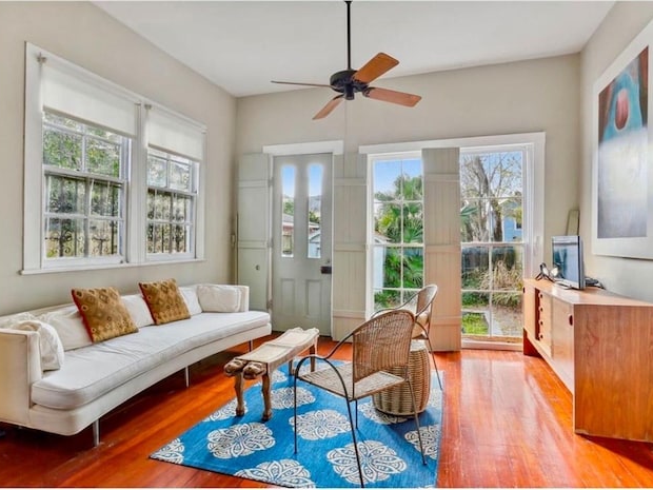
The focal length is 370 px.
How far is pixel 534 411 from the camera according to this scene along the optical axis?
2608 mm

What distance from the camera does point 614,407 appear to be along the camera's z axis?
7.41ft

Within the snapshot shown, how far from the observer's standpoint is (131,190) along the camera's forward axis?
11.5 ft

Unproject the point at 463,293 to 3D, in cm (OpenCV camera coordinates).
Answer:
(156, 55, 420)

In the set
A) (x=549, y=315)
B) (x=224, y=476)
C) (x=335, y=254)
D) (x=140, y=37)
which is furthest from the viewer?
(x=335, y=254)

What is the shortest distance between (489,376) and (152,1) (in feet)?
14.0

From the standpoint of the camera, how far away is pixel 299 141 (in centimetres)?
474

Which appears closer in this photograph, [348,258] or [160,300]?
[160,300]

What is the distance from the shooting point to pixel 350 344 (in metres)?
4.32

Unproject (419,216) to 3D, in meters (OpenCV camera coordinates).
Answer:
(1.09, -0.33, 4.32)

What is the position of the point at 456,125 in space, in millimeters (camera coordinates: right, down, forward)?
(1458, -1335, 4145)

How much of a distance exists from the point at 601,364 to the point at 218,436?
7.86 feet

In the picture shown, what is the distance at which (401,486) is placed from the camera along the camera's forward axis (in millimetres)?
1798

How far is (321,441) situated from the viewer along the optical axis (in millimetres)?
2191

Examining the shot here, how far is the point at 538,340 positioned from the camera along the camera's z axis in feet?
10.9

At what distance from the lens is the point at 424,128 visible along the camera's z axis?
425cm

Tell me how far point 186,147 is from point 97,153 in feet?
3.53

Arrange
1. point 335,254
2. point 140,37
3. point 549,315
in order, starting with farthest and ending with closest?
point 335,254
point 140,37
point 549,315

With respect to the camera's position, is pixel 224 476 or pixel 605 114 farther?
pixel 605 114

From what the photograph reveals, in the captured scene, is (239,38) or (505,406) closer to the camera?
(505,406)

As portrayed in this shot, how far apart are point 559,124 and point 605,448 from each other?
3.06m

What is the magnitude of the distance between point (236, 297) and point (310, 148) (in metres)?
2.09

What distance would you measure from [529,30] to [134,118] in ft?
12.3
